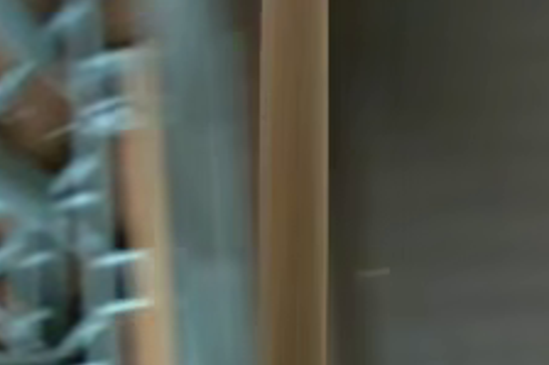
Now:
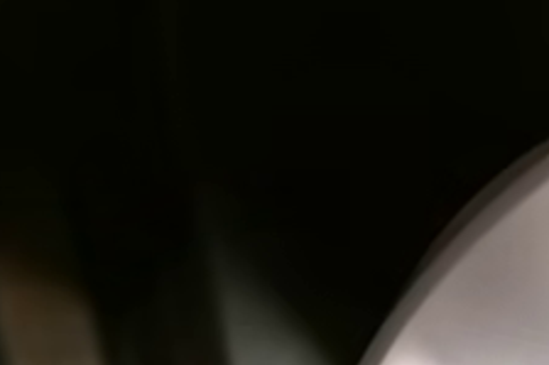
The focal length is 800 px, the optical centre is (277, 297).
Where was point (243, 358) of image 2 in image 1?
out of view
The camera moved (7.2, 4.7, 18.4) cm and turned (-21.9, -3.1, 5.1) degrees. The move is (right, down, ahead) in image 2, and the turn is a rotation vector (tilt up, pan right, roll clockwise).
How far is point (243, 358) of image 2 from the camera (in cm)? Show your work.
Same point in image 1: out of view, so can't triangulate
Estimated depth ≈ 12.2 cm
